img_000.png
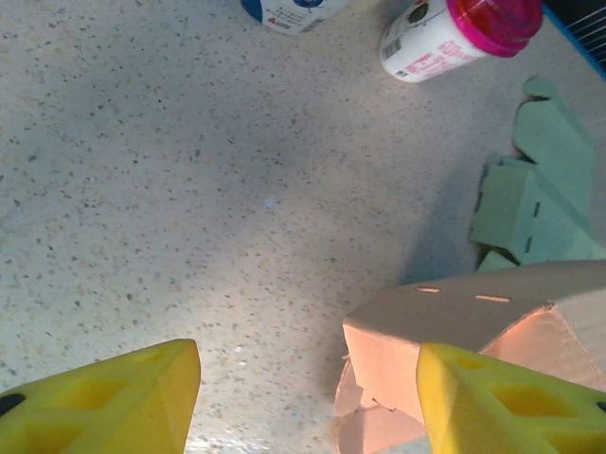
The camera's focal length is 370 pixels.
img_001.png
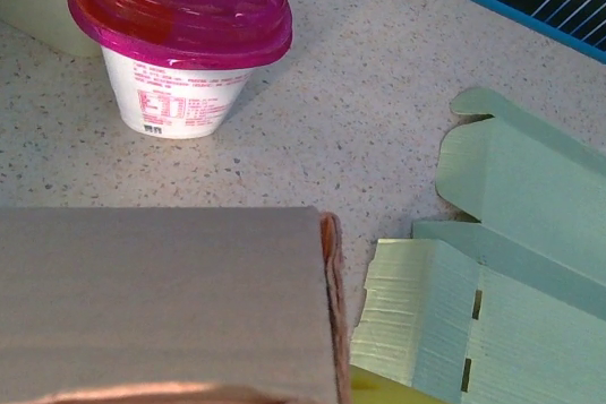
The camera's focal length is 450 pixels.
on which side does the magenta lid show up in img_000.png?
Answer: Right
